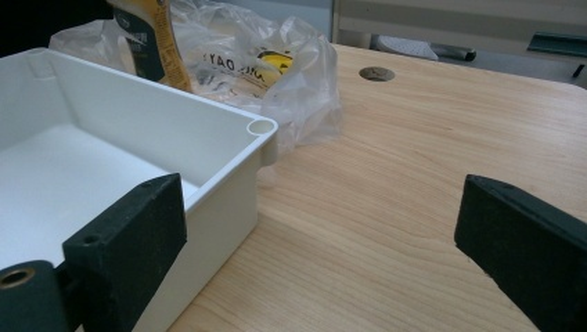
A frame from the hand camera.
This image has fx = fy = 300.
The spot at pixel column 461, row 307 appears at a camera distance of 17.8 centimetres.
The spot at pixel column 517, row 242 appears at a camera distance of 7.1 centimetres.
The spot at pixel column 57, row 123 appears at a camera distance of 32.5 centimetres.
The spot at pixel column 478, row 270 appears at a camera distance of 19.5 centimetres.
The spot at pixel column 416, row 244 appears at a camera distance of 21.2 centimetres.
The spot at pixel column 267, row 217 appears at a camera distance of 23.2 centimetres.
